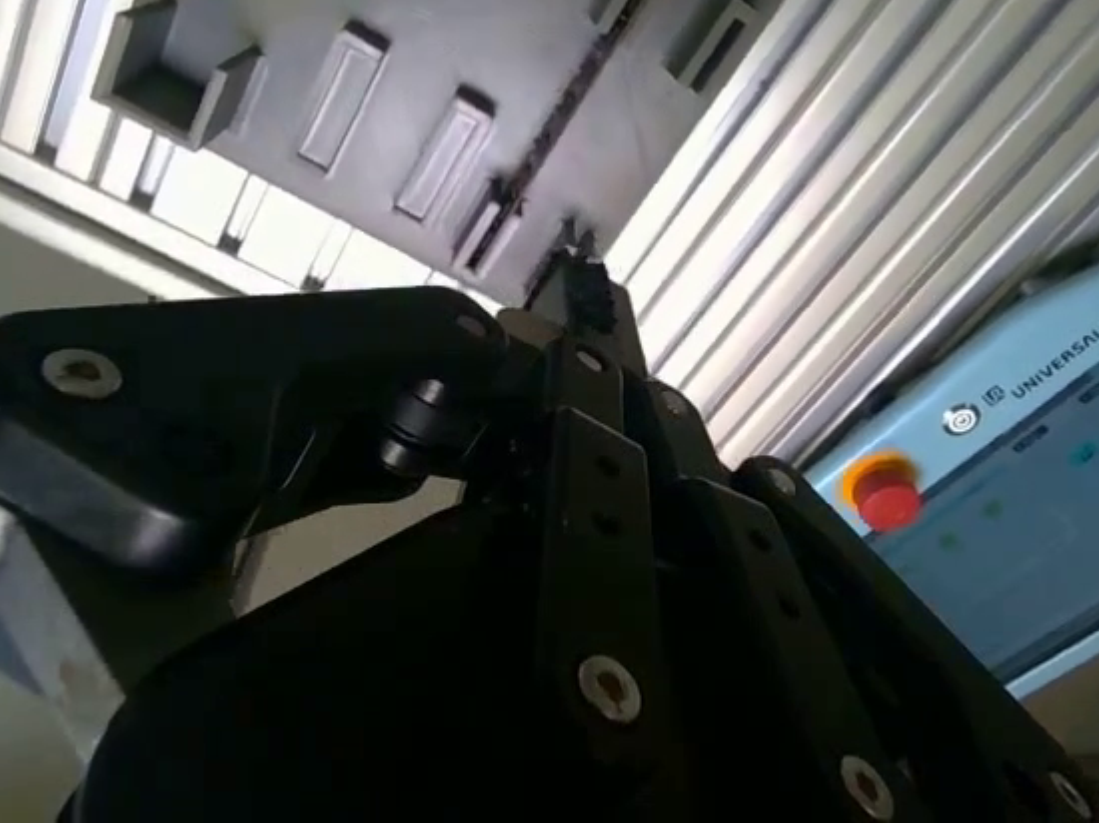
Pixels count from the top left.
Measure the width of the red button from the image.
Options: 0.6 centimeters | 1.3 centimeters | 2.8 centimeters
2.8 centimeters
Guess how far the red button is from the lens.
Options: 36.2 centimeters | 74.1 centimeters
36.2 centimeters
